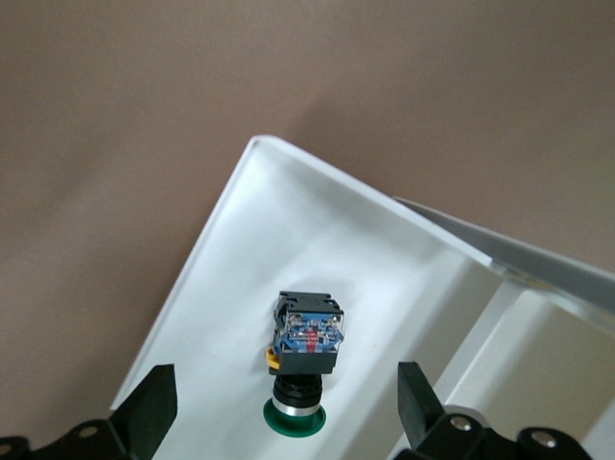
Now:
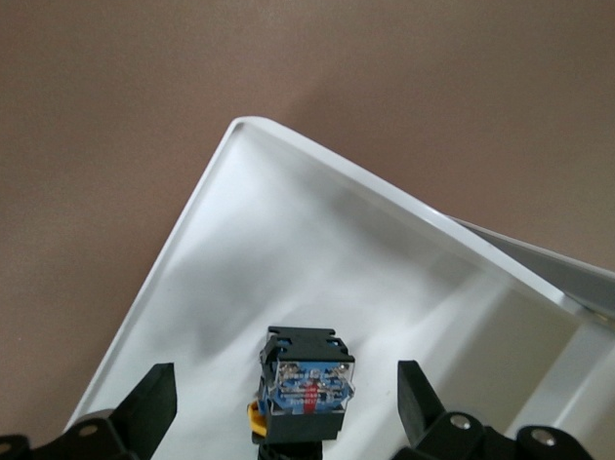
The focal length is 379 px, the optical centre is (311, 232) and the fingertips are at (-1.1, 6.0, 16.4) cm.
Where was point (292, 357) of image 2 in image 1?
[297, 310]
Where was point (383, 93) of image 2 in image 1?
[371, 105]
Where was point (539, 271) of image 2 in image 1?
[474, 244]
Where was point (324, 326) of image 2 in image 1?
[322, 292]
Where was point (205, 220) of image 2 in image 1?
[230, 216]
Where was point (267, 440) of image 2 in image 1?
[280, 372]
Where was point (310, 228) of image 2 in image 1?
[310, 215]
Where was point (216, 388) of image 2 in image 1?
[241, 338]
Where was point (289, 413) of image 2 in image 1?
[296, 352]
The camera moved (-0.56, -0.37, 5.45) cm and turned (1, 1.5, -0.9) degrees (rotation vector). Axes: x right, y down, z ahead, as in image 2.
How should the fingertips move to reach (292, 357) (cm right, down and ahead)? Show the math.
Same point in image 1: (297, 310)
Lens distortion: small
Without the rotation = (297, 310) rotated by (-1, -1.5, 0.9) degrees = (286, 317)
Shift in y = 317 - 357 = -40 px
Pixels from centre = 317 - 232 = 85 px
Depth = (focal length · move down - pixels from centre · move ahead) / shift = (379 · (-0.37) - 85 · 5.45) / (-40) = (-140.23 - 463.25) / (-40) = -603.48 / (-40) = 15.1 cm
Right of the camera = (x - centre x) · depth / focal length = (292 - 311) · 15.1 / 379 = -0.8 cm
Down from the camera = (y - centre y) · depth / focal length = (357 - 232) · 15.1 / 379 = 5.0 cm
From the fingertips = (right, down, depth) - fingertips = (-0.8, 5.0, 15.1) - (-1.1, 6.0, 16.4) = (0.3, -1.0, -1.3) cm
Would closing now pinch that exact spot? maybe
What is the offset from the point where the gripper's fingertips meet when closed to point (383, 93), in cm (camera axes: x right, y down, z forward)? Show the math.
Same point in image 1: (371, 105)
Lens distortion: small
Without the rotation = (371, 105) rotated by (-1, -1.5, 0.9) degrees = (362, 114)
Shift in x = 362 - 383 = -21 px
Pixels from centre = 362 - 311 = 51 px
Depth = (focal length · move right - pixels from centre · move ahead) / shift = (379 · (-0.56) - 51 · 5.45) / (-21) = (-212.24 - 277.95) / (-21) = -490.19 / (-21) = 23.3 cm
Right of the camera = (x - centre x) · depth / focal length = (383 - 311) · 23.3 / 379 = 4.4 cm
Down from the camera = (y - centre y) · depth / focal length = (93 - 232) · 23.3 / 379 = -8.5 cm
From the fingertips = (right, down, depth) - fingertips = (4.4, -8.5, 23.3) - (-1.1, 6.0, 16.4) = (5.5, -14.5, 6.9) cm
Would closing now pinch that exact spot? no
